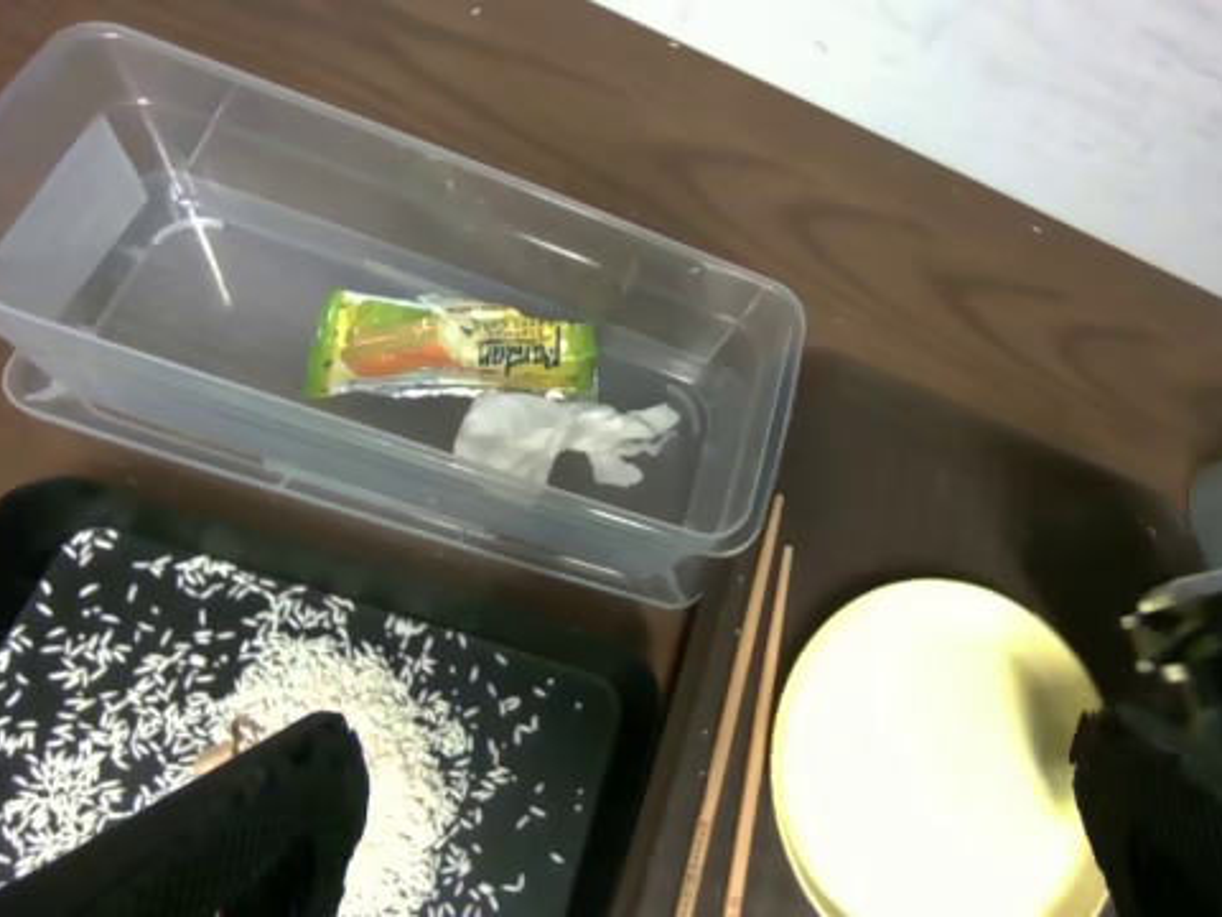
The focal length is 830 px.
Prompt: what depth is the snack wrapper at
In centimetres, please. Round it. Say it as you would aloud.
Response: Forty-one centimetres.

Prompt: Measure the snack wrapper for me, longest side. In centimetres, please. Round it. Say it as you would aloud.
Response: Thirteen centimetres.

